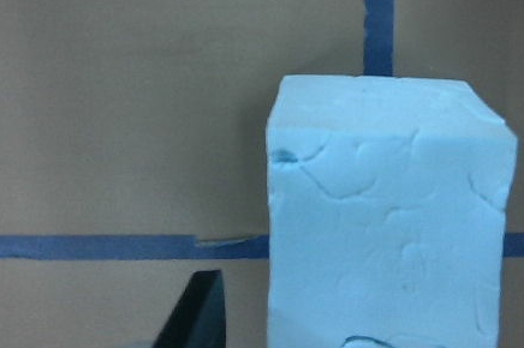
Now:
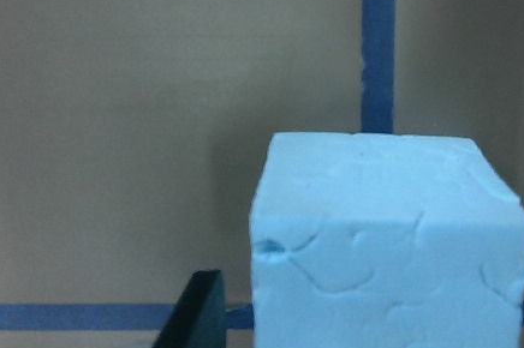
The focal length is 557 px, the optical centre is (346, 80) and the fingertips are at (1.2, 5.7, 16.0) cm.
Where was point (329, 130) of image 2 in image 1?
[335, 73]
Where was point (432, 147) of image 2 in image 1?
[428, 86]
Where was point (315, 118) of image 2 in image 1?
[321, 62]
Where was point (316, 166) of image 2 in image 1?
[323, 97]
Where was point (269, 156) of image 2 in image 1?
[280, 91]
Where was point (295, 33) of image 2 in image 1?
out of view
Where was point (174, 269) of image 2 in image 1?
[193, 203]
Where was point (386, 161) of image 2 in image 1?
[386, 95]
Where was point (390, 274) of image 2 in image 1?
[389, 182]
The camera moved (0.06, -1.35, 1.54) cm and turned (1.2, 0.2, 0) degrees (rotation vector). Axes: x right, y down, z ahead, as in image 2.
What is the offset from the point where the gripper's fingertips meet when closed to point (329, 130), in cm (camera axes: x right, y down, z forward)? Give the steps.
Same point in image 1: (335, 73)
Lens distortion: small
Without the rotation = (335, 73) rotated by (-1.2, -0.2, 0) degrees = (333, 85)
Parallax in y = 85 - 130 = -45 px
Pixels from centre = 85 - 80 = 5 px
Depth = (focal length · move down - pixels from centre · move ahead) / parallax = (557 · (-1.35) - 5 · 1.54) / (-45) = (-751.95 - 7.7) / (-45) = -759.65 / (-45) = 16.9 cm
Right of the camera = (x - centre x) · depth / focal length = (329 - 346) · 16.9 / 557 = -0.5 cm
Down from the camera = (y - centre y) · depth / focal length = (130 - 80) · 16.9 / 557 = 1.5 cm
From the fingertips = (right, down, depth) - fingertips = (-0.5, 1.5, 16.9) - (1.2, 5.7, 16.0) = (-1.7, -4.2, 0.9) cm
Between the fingers? no
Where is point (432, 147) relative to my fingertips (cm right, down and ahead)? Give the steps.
Same point in image 1: (428, 86)
Lens distortion: small
Without the rotation = (428, 86) rotated by (-1.2, -0.2, 0) degrees = (426, 98)
Parallax in y = 98 - 147 = -49 px
Pixels from centre = 98 - 80 = 18 px
Depth = (focal length · move down - pixels from centre · move ahead) / parallax = (557 · (-1.35) - 18 · 1.54) / (-49) = (-751.95 - 27.72) / (-49) = -779.67 / (-49) = 15.9 cm
Right of the camera = (x - centre x) · depth / focal length = (432 - 346) · 15.9 / 557 = 2.5 cm
Down from the camera = (y - centre y) · depth / focal length = (147 - 80) · 15.9 / 557 = 1.9 cm
From the fingertips = (right, down, depth) - fingertips = (2.5, 1.9, 15.9) - (1.2, 5.7, 16.0) = (1.3, -3.8, -0.1) cm
Between the fingers? no
